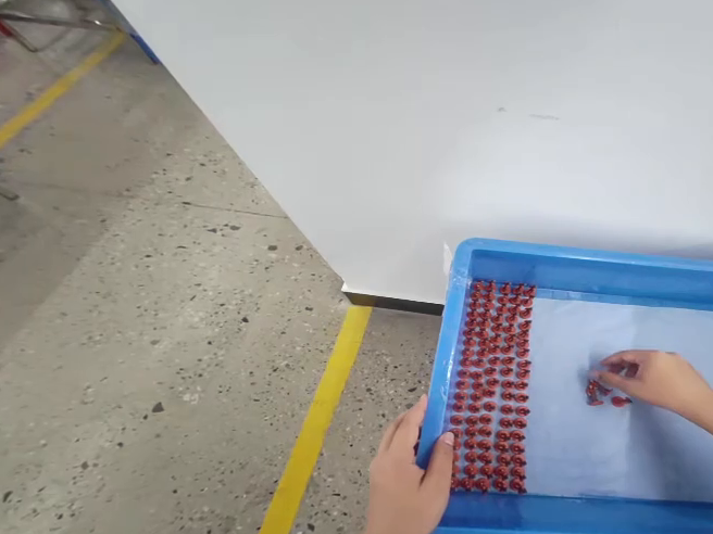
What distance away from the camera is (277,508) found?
2.819ft

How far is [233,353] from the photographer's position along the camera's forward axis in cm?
115.7

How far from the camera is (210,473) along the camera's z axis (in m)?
0.99

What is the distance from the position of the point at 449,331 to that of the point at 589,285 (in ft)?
0.83

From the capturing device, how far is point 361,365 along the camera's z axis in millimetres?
989

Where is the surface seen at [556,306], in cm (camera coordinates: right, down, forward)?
(28.4, 6.9, 44.3)

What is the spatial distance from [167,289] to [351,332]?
0.65 m

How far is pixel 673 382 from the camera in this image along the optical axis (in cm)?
25.4

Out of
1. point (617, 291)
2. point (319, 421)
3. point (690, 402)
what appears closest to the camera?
point (690, 402)

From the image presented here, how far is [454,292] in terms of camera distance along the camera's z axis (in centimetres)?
38.0

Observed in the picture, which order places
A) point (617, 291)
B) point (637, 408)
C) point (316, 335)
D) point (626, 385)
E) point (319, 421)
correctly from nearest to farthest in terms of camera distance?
1. point (626, 385)
2. point (637, 408)
3. point (617, 291)
4. point (319, 421)
5. point (316, 335)

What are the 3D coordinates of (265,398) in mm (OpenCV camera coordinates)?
(-253, 492, 1035)

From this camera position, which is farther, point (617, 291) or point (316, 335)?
point (316, 335)

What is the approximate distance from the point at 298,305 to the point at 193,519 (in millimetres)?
786

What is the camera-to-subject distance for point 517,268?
1.487 ft

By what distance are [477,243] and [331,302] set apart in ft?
2.54

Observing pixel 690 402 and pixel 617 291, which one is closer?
pixel 690 402

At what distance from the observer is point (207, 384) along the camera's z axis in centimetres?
113.2

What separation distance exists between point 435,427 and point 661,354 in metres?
0.28

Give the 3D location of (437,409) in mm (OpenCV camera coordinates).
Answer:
(71, 184, 308)

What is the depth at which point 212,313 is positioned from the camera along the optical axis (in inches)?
49.20

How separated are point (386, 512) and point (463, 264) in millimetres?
327

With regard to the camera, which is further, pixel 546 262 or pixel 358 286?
pixel 358 286
